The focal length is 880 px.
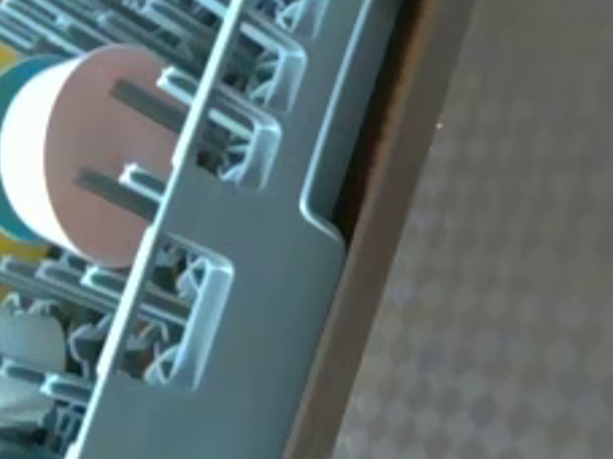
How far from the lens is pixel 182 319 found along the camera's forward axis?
387 millimetres

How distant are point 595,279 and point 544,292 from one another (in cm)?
2.2

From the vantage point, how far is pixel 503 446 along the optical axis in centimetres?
32.2

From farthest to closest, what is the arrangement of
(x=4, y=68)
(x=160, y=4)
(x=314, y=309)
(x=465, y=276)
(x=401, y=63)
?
1. (x=160, y=4)
2. (x=4, y=68)
3. (x=401, y=63)
4. (x=314, y=309)
5. (x=465, y=276)

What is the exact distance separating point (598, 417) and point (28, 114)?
30.5cm

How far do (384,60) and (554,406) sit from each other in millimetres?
216

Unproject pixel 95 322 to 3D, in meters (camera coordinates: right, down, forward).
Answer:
(-0.135, 0.060, 0.573)

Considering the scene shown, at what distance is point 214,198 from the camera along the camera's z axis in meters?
0.39

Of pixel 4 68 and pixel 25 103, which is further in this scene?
pixel 4 68

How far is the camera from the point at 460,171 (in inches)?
15.52

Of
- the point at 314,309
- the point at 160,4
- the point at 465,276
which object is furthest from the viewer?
the point at 160,4

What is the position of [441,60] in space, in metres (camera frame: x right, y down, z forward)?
(0.067, -0.083, 0.430)

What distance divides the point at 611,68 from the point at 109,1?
0.41 meters

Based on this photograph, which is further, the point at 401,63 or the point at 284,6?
the point at 401,63

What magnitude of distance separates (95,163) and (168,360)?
0.13m

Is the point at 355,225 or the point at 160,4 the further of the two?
the point at 160,4

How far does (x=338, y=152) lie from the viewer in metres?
0.43

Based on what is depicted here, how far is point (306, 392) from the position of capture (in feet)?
1.33

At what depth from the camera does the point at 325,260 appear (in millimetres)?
426

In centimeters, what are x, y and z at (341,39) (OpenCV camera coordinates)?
(1.8, -9.4, 43.5)

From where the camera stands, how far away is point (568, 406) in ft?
1.01

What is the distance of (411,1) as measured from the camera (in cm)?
46.5

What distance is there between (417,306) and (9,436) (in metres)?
0.30
